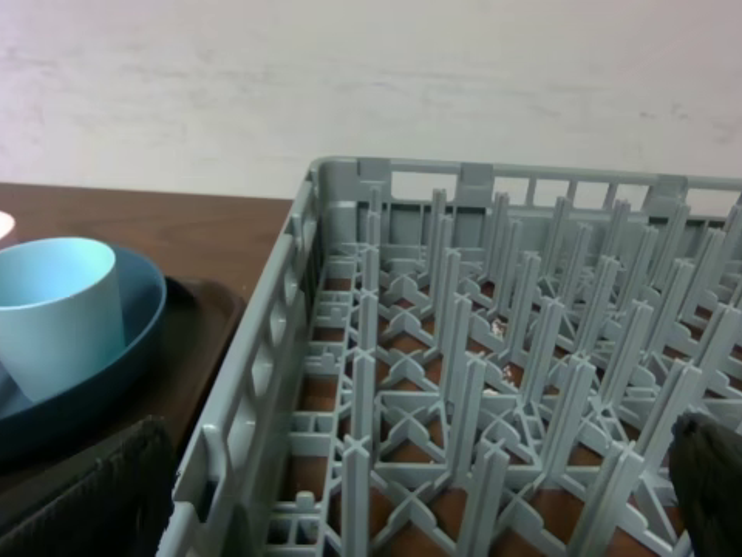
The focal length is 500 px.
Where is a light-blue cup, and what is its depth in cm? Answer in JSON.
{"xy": [47, 273], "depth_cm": 30.6}
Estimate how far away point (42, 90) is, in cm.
54.9
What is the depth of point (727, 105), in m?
0.55
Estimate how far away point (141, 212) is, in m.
0.56
